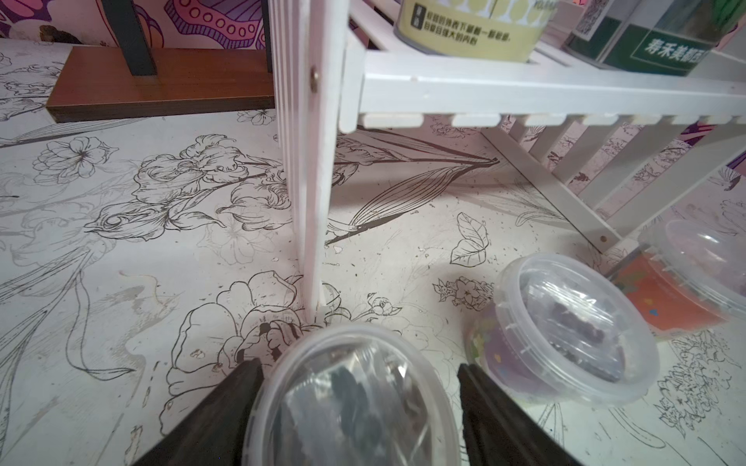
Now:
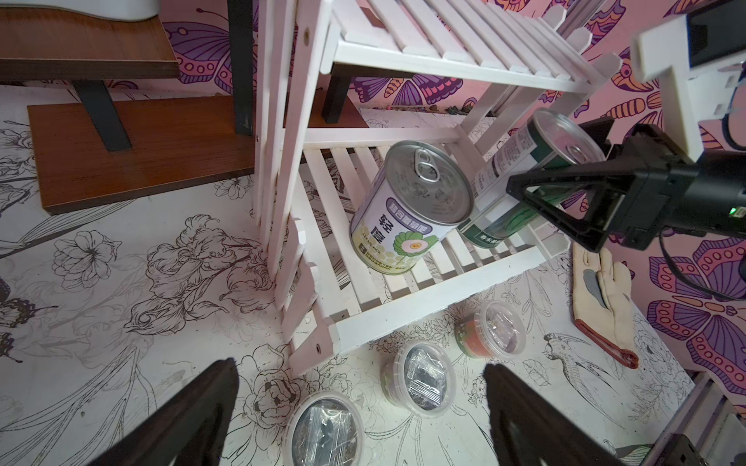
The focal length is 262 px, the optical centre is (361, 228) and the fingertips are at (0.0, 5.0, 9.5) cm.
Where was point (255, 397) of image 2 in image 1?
[241, 343]
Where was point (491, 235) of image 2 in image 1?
[679, 35]
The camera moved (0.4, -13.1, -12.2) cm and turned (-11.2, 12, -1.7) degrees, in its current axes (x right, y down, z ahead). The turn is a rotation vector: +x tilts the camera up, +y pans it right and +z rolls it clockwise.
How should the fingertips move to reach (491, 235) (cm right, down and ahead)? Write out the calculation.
Same point in image 1: (679, 35)
Lens distortion: small
Without the rotation = (679, 35) rotated by (11.2, -12, 1.7) degrees = (610, 7)
Shift in y = 7 - 235 = -228 px
Pixels from centre = 7 - 228 = -221 px
Depth = (focal length * move down - pixels from centre * move ahead) / shift = (262 * (-13.1) - (-221) * (-12.2)) / (-228) = (-3432.2 - 2696.2) / (-228) = -6128.4 / (-228) = 26.9 cm
Right of the camera = (x - centre x) * depth / focal length = (491 - 361) * 26.9 / 262 = 13.3 cm
Down from the camera = (y - centre y) * depth / focal length = (235 - 228) * 26.9 / 262 = 0.7 cm
From the fingertips = (right, down, depth) - fingertips = (13.3, 0.7, 26.9) - (0.0, 5.0, 9.5) = (13.3, -4.3, 17.4) cm
Is that point where the fingertips would close? no
